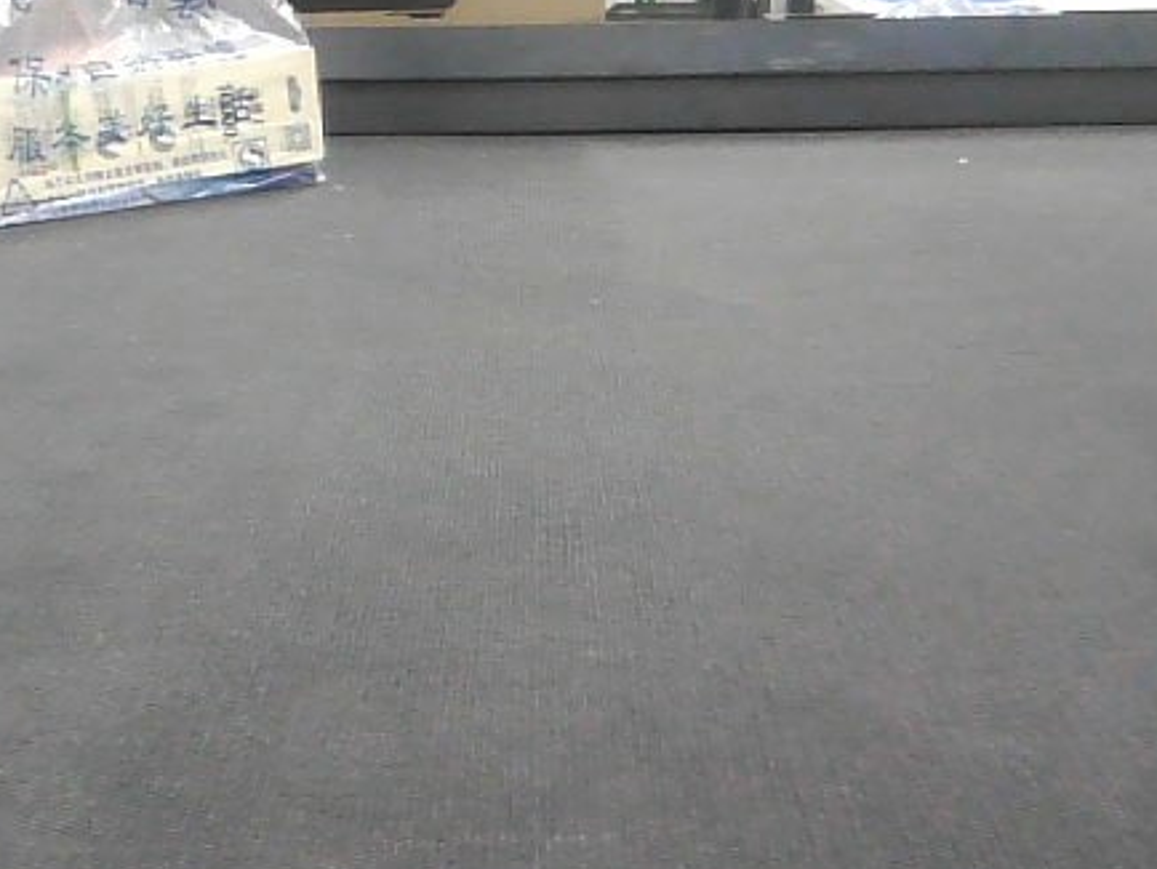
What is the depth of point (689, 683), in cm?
33.2
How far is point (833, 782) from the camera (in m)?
0.296
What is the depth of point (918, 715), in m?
0.319
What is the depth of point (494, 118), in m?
0.995
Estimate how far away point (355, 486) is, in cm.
43.9
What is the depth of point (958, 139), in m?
0.944
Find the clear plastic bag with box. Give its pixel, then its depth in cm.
(97, 59), 77.9 cm
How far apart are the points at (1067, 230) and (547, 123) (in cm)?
40.6
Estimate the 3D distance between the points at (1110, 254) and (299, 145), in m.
0.483
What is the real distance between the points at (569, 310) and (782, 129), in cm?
44.3
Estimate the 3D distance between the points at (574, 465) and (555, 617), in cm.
10.3
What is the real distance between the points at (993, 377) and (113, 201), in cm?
52.4
